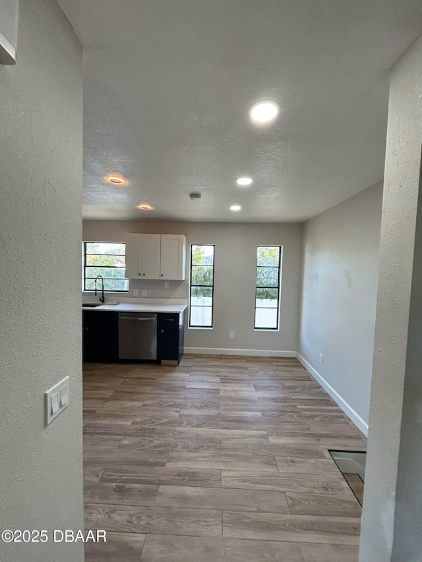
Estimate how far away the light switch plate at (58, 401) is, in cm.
80.6
